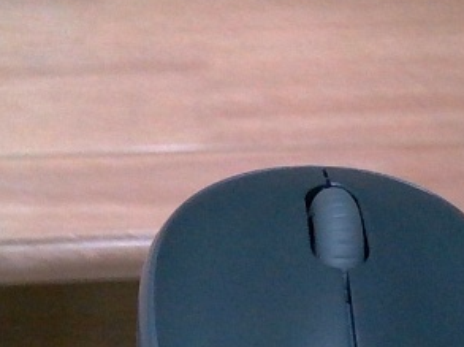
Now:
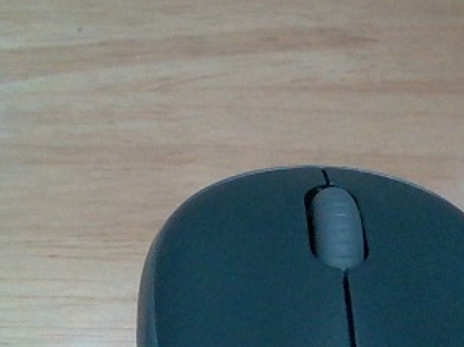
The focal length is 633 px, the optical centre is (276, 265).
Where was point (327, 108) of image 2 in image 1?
out of view
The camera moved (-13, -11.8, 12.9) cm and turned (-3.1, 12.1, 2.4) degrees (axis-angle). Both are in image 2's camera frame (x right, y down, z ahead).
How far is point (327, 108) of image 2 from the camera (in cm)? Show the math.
Match in image 1: out of view, so can't triangulate
Depth ≈ 17.6 cm
